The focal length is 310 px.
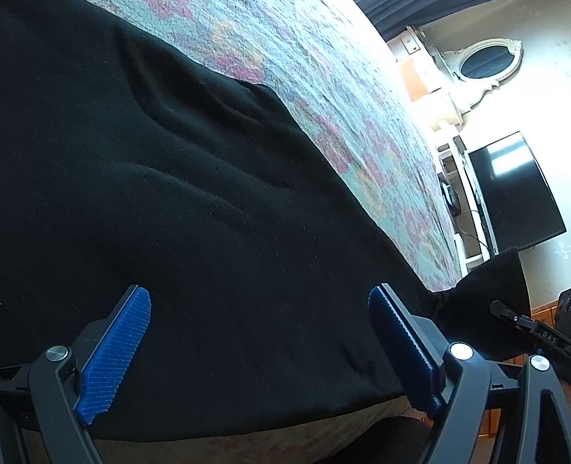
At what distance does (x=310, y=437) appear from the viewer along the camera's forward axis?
24.3cm

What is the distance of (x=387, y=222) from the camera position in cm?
43.3

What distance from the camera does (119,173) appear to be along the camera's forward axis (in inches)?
4.91

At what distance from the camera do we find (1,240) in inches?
2.99

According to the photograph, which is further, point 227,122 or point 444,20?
point 444,20

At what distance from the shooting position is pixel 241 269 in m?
0.17

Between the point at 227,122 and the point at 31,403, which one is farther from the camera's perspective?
the point at 227,122

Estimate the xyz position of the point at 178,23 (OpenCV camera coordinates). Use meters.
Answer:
(-0.089, -0.176, 0.209)

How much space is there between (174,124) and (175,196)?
0.05 m

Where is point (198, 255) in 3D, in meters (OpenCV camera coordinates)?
(-0.043, 0.012, 0.151)

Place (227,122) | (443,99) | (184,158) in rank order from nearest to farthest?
(184,158), (227,122), (443,99)

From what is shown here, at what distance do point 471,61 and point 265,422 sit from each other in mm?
3448

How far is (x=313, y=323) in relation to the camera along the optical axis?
208 millimetres

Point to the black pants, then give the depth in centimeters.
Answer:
(65, 180), 10.2 centimeters

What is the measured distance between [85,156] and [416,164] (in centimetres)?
79.7

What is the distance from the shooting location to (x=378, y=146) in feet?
1.73

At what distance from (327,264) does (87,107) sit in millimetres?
197

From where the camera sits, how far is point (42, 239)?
9.0 centimetres
